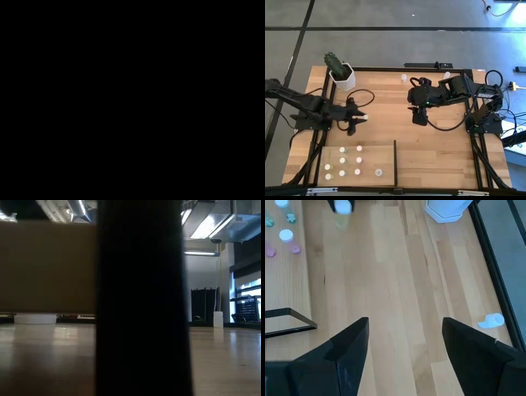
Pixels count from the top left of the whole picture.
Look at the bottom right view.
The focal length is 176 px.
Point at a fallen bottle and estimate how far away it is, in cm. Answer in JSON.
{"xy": [491, 321], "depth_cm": 43.3}
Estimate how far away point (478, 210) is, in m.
0.580
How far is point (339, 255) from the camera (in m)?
0.485
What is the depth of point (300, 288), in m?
0.399
